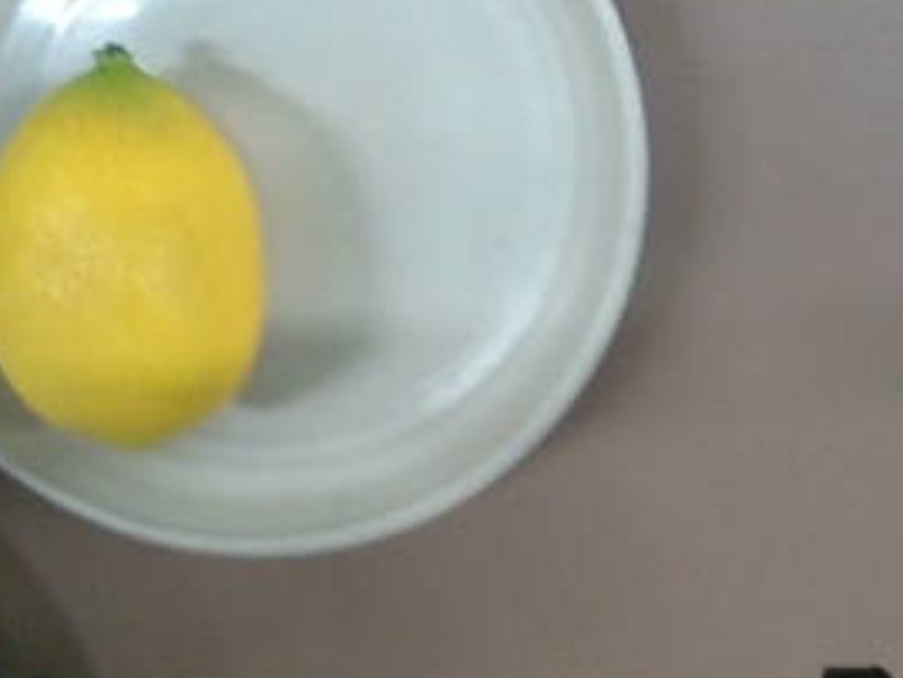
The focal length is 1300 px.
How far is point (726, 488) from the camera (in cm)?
34.0
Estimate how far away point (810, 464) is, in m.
0.337
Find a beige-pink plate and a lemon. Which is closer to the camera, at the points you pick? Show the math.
Beige-pink plate: at (421, 48), depth ≈ 31.5 cm
Lemon: at (122, 253), depth ≈ 27.0 cm
Comparison: 27.0 < 31.5
Answer: lemon
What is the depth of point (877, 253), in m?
0.324
